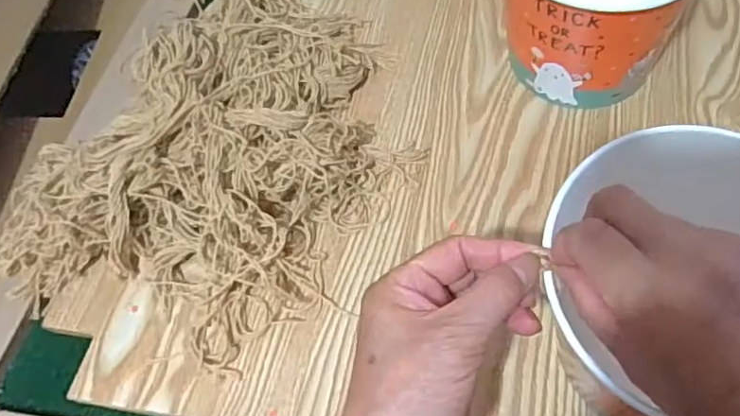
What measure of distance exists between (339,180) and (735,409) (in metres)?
0.317

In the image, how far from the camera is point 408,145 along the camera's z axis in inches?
19.82

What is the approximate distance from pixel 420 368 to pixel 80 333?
1.029ft

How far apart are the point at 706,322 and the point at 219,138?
362 mm

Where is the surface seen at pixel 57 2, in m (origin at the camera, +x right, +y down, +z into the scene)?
(-0.472, -0.322, 1.014)

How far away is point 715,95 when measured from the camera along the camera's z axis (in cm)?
47.8

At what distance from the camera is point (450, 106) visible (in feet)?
1.695

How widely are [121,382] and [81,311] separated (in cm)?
6.6

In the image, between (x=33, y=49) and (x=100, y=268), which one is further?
(x=33, y=49)

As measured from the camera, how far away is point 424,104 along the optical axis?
0.522 meters

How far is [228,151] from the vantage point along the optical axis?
46.4 centimetres

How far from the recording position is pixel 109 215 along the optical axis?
1.554 feet

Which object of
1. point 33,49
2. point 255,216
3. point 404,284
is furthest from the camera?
point 33,49

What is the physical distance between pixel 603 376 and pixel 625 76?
10.86 inches

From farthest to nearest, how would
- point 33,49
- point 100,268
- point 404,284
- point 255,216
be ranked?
point 33,49
point 100,268
point 255,216
point 404,284

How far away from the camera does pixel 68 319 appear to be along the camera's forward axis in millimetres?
487

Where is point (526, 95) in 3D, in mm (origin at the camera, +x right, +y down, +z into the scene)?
(138, -98, 510)

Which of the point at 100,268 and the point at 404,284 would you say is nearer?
the point at 404,284

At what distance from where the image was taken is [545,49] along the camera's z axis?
0.444 metres

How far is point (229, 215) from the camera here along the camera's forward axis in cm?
44.0

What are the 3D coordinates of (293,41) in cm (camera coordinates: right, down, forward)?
(-6.1, -14.3, 52.3)

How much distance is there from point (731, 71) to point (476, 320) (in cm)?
39.1
